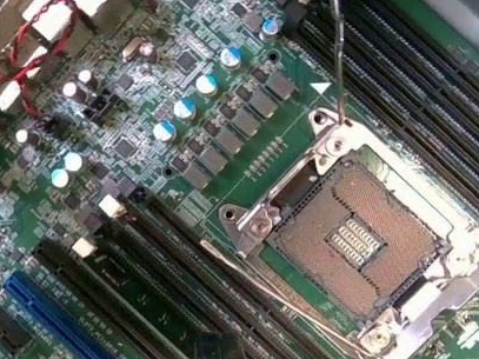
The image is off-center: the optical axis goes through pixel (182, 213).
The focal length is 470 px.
Query: Assuming the axes x forward, y left, z up, what is the location of the empty CPU socket in cm relative to the camera?
Result: (19.7, -7.6, -0.9)
